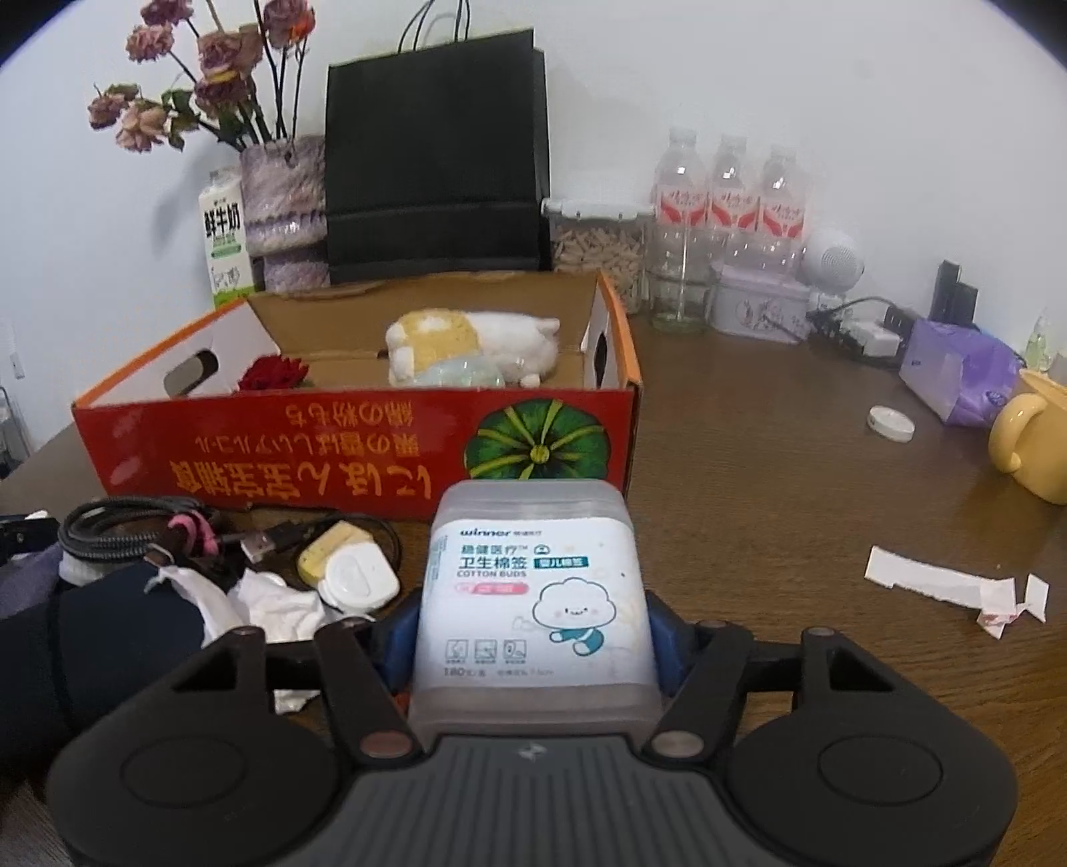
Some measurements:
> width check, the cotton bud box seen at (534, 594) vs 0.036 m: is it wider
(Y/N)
Y
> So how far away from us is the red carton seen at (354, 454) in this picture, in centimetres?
20.8 cm
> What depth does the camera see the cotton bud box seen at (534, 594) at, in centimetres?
10.4 cm
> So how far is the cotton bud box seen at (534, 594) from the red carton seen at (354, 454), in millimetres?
135 mm
